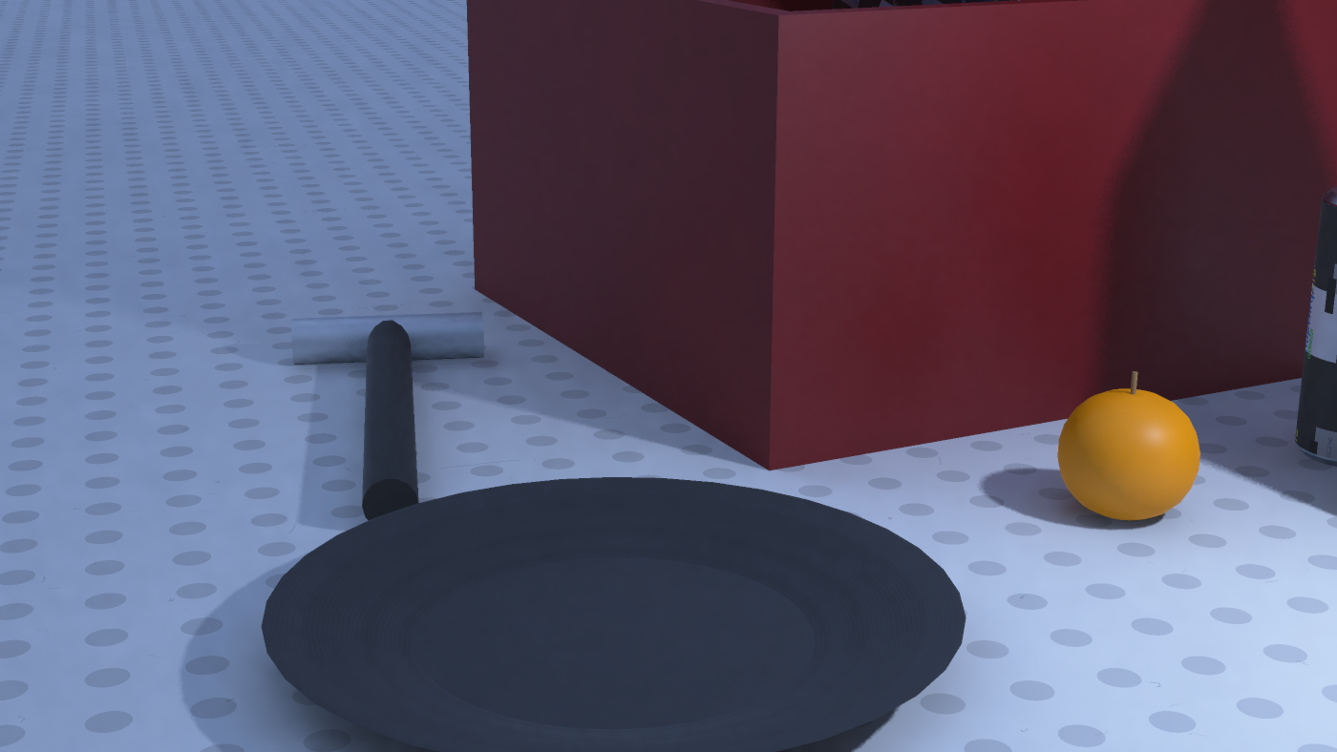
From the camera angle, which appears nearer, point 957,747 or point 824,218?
point 957,747

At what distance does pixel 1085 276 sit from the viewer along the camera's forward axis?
3.101 feet

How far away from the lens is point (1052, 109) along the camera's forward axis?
35.70 inches

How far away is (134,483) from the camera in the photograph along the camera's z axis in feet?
2.842

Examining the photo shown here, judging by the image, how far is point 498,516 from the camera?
2.583 feet

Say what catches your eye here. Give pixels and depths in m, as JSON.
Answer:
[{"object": "plate", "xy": [613, 619], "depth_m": 0.711}]

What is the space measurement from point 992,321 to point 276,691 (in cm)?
43.1

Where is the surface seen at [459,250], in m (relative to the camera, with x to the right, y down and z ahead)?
(-0.154, -0.093, 1.339)

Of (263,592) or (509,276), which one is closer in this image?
(263,592)

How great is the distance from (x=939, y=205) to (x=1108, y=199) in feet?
0.349

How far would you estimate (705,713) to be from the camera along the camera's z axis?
2.088ft

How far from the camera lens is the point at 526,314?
1.148 meters

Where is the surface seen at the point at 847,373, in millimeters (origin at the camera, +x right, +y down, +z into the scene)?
(88, -1, 892)

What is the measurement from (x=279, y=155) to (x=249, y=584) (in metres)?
1.029

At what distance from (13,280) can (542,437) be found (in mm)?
508

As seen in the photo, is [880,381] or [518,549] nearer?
[518,549]

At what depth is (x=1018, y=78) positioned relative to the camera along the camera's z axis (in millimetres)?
892

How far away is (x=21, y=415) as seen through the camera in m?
0.964
